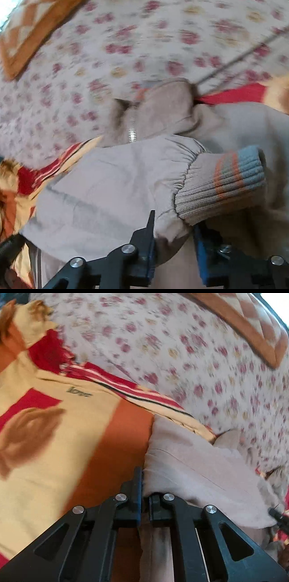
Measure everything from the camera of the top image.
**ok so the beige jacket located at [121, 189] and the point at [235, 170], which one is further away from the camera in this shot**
the beige jacket located at [121, 189]

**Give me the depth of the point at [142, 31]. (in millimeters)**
about 263 millimeters

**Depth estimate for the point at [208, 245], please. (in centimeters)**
about 7.1 centimeters

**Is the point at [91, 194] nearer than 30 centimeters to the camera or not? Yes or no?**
yes

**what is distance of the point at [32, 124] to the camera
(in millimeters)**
about 467 millimeters

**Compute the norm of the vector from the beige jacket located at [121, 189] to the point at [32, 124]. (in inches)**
about 19.0 inches

